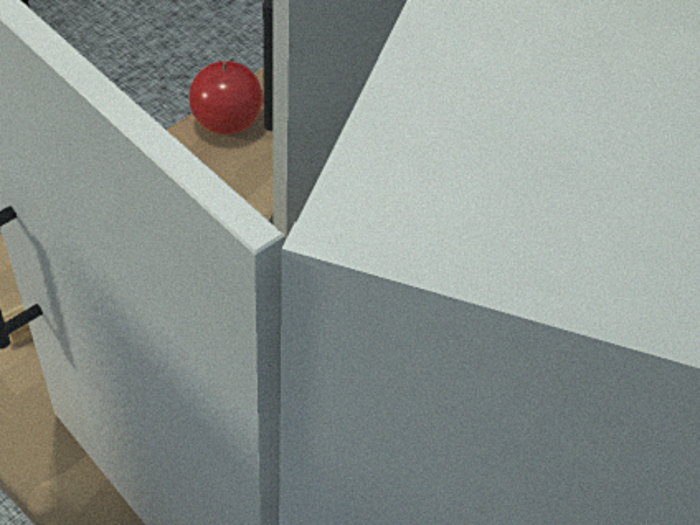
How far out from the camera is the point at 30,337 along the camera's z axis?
0.84m

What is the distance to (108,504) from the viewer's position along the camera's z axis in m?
0.76

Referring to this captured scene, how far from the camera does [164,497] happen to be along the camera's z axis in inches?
25.94

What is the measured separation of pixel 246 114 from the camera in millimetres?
977

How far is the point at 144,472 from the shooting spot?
0.67m

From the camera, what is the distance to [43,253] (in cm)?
59.0

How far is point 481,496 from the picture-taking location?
45.0 cm
